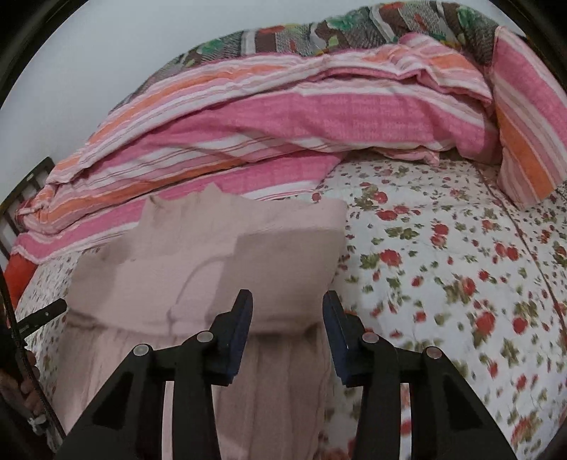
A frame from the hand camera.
Input: What is the depth value of pixel (167, 100)?
Output: 0.257 meters
Input: At what distance from the camera does pixel (211, 143) appear?
Output: 0.285 meters
Input: Estimate the distance between the camera and pixel (210, 118).
Output: 0.261 meters
